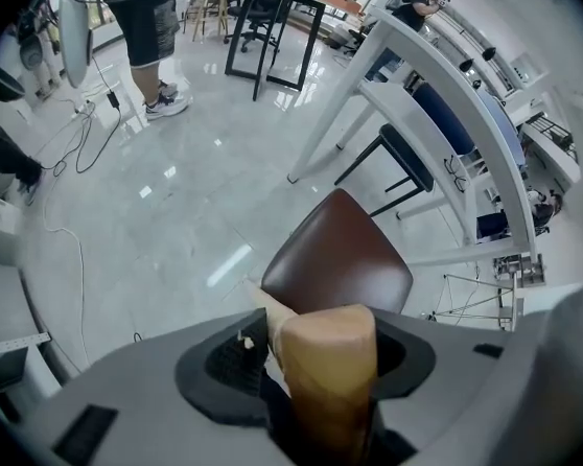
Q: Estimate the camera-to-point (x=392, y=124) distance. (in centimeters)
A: 36.3 cm
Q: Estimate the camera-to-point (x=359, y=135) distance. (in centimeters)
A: 113.0 cm
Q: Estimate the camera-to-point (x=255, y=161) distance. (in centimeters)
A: 82.1 cm
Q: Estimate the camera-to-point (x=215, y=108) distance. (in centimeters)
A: 83.4 cm
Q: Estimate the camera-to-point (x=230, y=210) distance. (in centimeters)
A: 73.2 cm
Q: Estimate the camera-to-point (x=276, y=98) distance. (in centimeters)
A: 98.0 cm
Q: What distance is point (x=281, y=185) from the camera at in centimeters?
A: 83.0 cm
